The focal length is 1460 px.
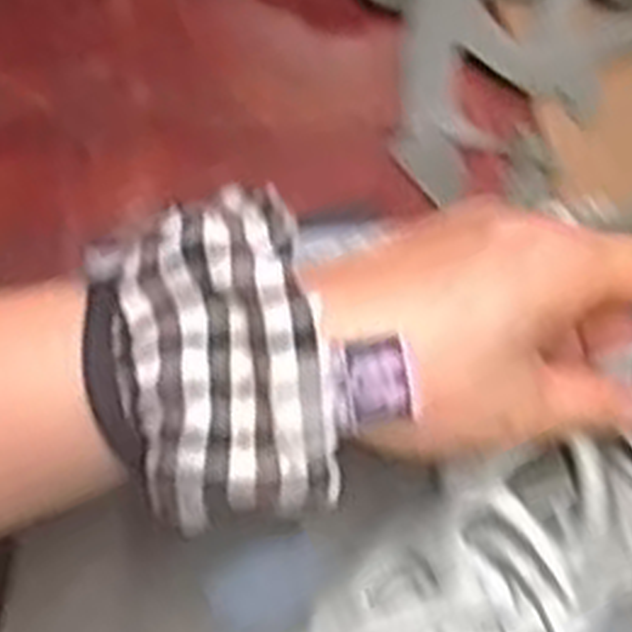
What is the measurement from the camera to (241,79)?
56.5cm

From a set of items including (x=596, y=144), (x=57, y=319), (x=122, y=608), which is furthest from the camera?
(x=596, y=144)

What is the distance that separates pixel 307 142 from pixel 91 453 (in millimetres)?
201

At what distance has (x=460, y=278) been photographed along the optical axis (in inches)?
15.10

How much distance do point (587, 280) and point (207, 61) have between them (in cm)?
23.3

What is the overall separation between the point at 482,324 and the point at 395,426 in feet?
0.116

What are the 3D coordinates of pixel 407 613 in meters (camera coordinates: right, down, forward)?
(0.026, 0.085, 0.426)

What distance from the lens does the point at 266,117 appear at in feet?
1.830

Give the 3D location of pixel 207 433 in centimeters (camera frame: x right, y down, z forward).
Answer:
(-2.6, 2.8, 35.8)

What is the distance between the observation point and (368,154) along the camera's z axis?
1.805 feet

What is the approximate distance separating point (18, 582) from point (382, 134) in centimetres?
21.7

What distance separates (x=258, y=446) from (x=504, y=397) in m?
0.070

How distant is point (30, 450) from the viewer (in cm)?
37.9

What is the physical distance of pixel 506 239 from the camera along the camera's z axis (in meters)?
0.390

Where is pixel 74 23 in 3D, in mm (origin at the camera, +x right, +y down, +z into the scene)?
(-98, -118, 589)

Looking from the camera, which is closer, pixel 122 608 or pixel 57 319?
pixel 57 319

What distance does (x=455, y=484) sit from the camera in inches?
17.32

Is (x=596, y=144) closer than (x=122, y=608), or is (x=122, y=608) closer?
(x=122, y=608)

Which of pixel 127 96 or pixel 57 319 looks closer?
pixel 57 319

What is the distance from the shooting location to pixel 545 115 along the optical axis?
21.97 inches

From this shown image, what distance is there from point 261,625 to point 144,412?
0.343ft

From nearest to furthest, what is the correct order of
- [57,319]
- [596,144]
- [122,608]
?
[57,319] → [122,608] → [596,144]

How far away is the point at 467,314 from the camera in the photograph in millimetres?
381
